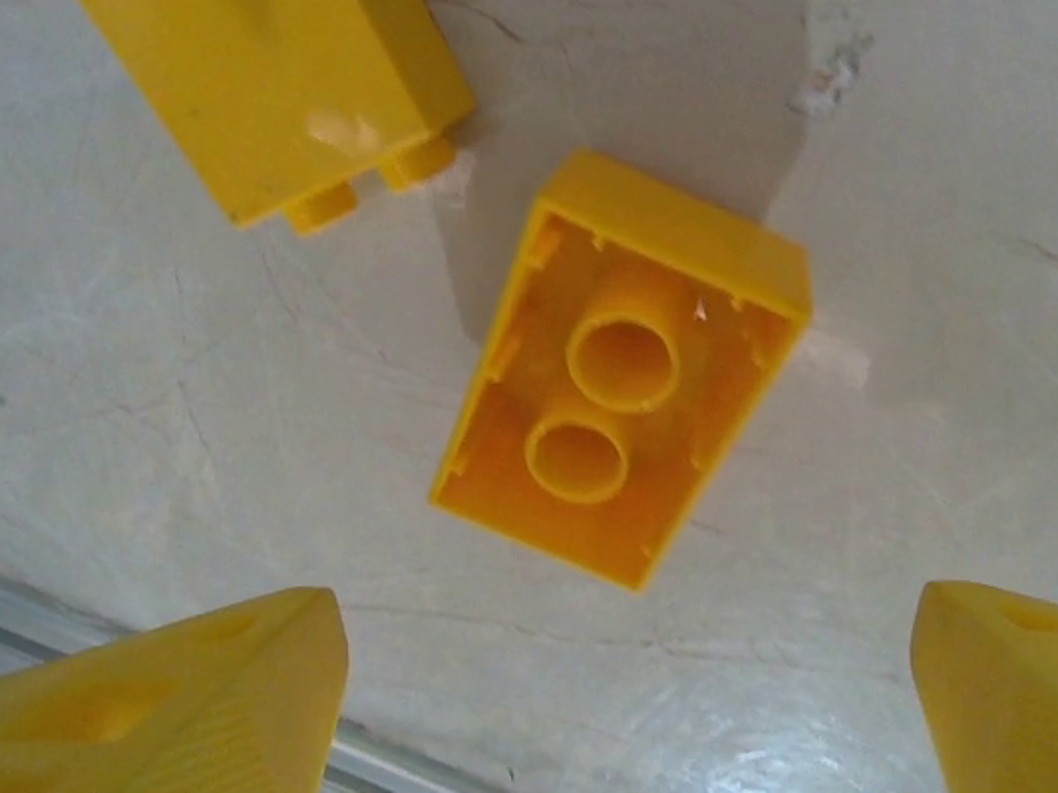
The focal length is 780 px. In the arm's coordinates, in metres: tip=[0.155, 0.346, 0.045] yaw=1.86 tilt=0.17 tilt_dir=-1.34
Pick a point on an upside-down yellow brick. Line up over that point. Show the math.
Upside-down yellow brick: at (623, 368)
Where the gripper would land: (644, 536)
Error right in the picture ≈ -0.001 m
Error up in the picture ≈ 0.027 m
Picture right, in the arm's axes = (cos(yaw), sin(yaw)) = (cos(1.86), sin(1.86)) = (-0.285, 0.958)
Picture up, in the arm's axes = (-sin(yaw), cos(yaw)) = (-0.958, -0.285)
Move = error right · picture right + error up · picture up = -0.001 · (-0.285, 0.958) + 0.027 · (-0.958, -0.285) = (-0.026, -0.009) m
Target = tip + move = (0.155, 0.346) + (-0.026, -0.009) = (0.129, 0.337) m
Distance to move = √((-0.026)² + (-0.009)²) = 0.028 m
Already lined up (within 0.02 m)? 0.028 ≥ 0.02, so no
